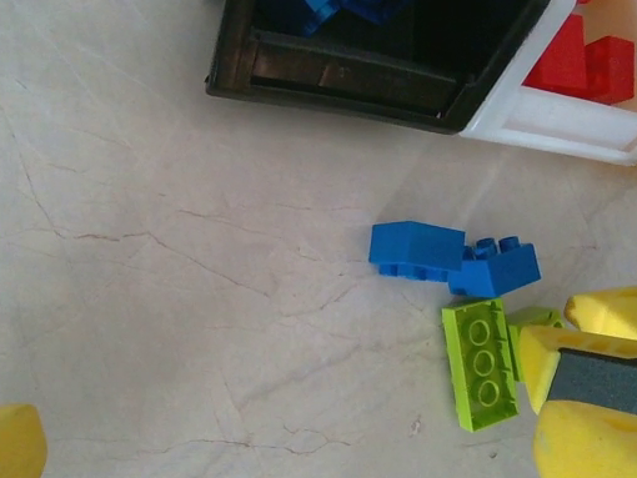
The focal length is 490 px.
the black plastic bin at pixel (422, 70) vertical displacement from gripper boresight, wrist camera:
4.8 centimetres up
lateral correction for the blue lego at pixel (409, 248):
right
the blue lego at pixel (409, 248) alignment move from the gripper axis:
5.4 centimetres right and 2.3 centimetres down
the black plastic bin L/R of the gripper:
right
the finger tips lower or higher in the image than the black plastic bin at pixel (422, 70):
lower
